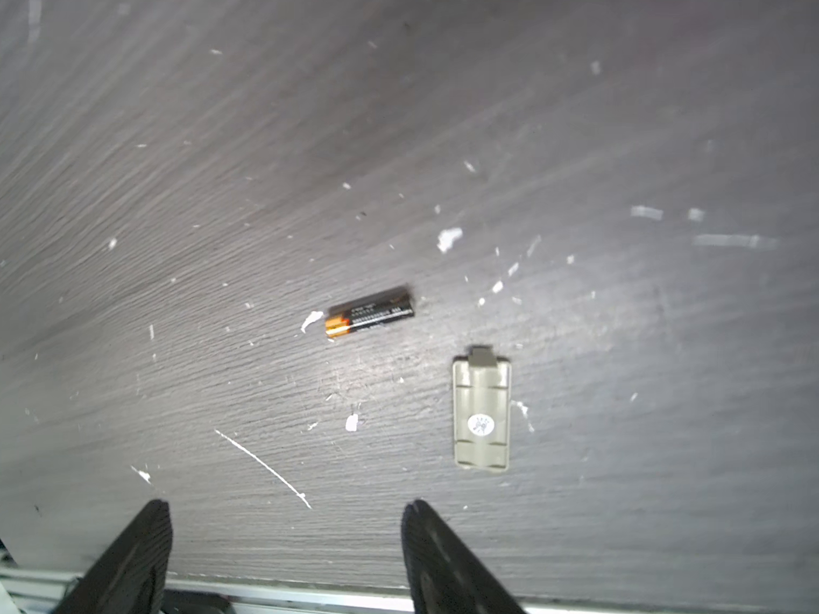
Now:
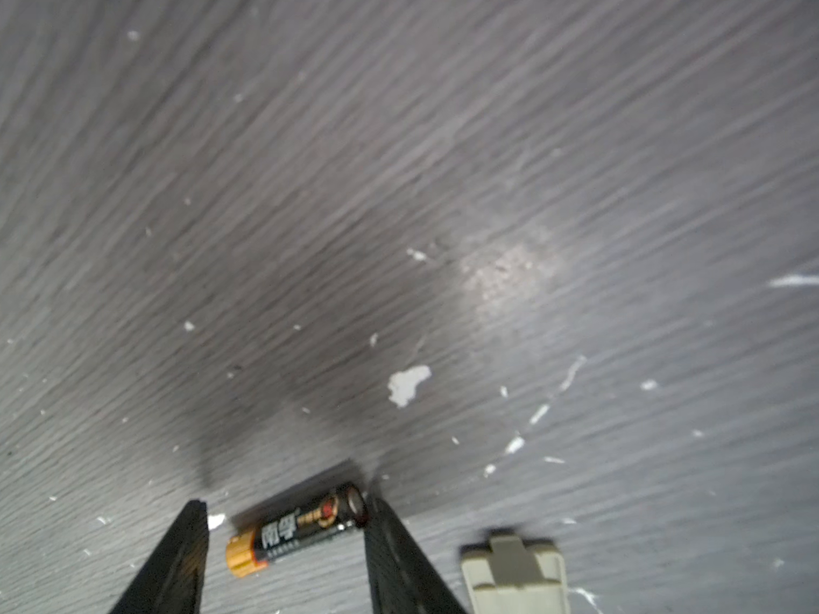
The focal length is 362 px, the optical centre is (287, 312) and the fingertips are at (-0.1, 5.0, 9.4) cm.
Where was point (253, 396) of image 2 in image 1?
[366, 233]
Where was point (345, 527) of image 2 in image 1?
[405, 314]
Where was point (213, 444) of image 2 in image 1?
[333, 260]
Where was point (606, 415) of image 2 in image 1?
[548, 274]
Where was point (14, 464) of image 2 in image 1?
[213, 256]
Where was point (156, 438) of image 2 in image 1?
[303, 251]
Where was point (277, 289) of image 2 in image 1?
[397, 173]
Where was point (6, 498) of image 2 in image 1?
[196, 280]
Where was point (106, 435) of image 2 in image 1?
[275, 245]
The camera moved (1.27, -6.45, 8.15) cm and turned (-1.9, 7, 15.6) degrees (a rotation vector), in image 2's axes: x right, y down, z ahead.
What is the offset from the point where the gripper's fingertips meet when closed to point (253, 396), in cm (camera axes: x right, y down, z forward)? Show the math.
In image 1: (366, 233)
Lens distortion: small
With the camera's turn undone = (366, 233) rotated by (1.9, -7, -15.6) degrees = (296, 209)
Disparity in y = 209 - 396 = -187 px
Pixels from centre = 209 - 312 = -103 px
Depth = (focal length × move down - pixels from centre × move ahead) / disparity = (362 × (-6.45) - (-103) × 8.15) / (-187) = (-2334.9 - (-839.45)) / (-187) = -1495.45 / (-187) = 8.0 cm
Right of the camera ≈ -0.7 cm
Down from the camera ≈ 1.7 cm
Offset = (right, down, depth) - fingertips = (-0.7, 1.7, 8.0) - (-0.1, 5.0, 9.4) = (-0.6, -3.3, -1.4) cm
Between the fingers? no
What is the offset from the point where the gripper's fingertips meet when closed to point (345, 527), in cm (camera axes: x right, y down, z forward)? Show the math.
In image 1: (405, 314)
Lens distortion: small
With the camera's turn undone = (405, 314) rotated by (1.9, -7, -15.6) degrees = (353, 277)
Disparity in y = 277 - 527 = -250 px
Pixels from centre = 277 - 312 = -35 px
Depth = (focal length × move down - pixels from centre × move ahead) / disparity = (362 × (-6.45) - (-35) × 8.15) / (-250) = (-2334.9 - (-285.25)) / (-250) = -2049.65 / (-250) = 8.2 cm
Right of the camera ≈ 1.3 cm
Down from the camera ≈ 4.6 cm
Offset = (right, down, depth) - fingertips = (1.3, 4.6, 8.2) - (-0.1, 5.0, 9.4) = (1.4, -0.4, -1.2) cm
Between the fingers? maybe
